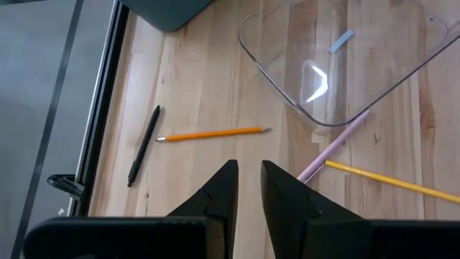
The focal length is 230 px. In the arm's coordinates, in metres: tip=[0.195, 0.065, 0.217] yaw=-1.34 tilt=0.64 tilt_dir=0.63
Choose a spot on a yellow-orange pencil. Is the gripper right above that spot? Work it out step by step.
Yellow-orange pencil: at (212, 134)
Where the gripper would land: (285, 182)
Offset right in the picture ≈ -0.109 m
Offset up in the picture ≈ 0.075 m
Picture right, in the arm's axes = (cos(yaw), sin(yaw)) = (cos(-1.34), sin(-1.34)) = (0.229, -0.973)
Picture up, in the arm's axes = (-sin(yaw), cos(yaw)) = (0.973, 0.229)
Move = offset right × picture right + offset up × picture up = -0.109 × (0.229, -0.973) + 0.075 × (0.973, 0.229) = (0.048, 0.123) m
Goal = tip + move = (0.195, 0.065) + (0.048, 0.123) = (0.243, 0.188) m
Length of the move = √(0.048² + 0.123²) = 0.132 m
Lined up (within 0.02 m)? 0.132 ≥ 0.02, so no
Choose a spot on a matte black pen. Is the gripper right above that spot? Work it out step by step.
Matte black pen: at (144, 144)
Where the gripper would land: (285, 182)
Offset right in the picture ≈ -0.230 m
Offset up in the picture ≈ 0.065 m
Picture right, in the arm's axes = (cos(yaw), sin(yaw)) = (cos(-1.34), sin(-1.34)) = (0.229, -0.973)
Picture up, in the arm's axes = (-sin(yaw), cos(yaw)) = (0.973, 0.229)
Move = offset right × picture right + offset up × picture up = -0.230 × (0.229, -0.973) + 0.065 × (0.973, 0.229) = (0.011, 0.239) m
Goal = tip + move = (0.195, 0.065) + (0.011, 0.239) = (0.206, 0.304) m
Length of the move = √(0.011² + 0.239²) = 0.239 m
Lined up (within 0.02 m)? 0.239 ≥ 0.02, so no
